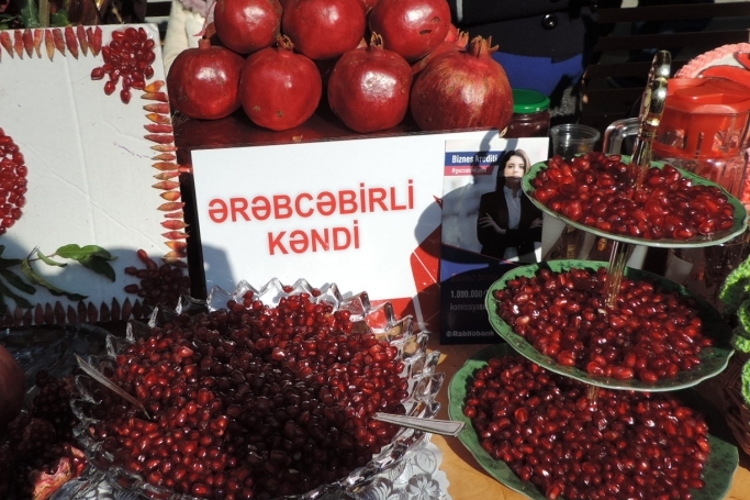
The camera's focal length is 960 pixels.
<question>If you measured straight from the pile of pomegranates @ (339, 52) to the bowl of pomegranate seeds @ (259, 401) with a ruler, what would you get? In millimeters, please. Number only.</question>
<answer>378</answer>
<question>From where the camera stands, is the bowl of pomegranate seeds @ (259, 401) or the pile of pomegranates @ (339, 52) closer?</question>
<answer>bowl of pomegranate seeds</answer>
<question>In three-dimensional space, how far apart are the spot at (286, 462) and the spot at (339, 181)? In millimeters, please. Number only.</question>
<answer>293</answer>
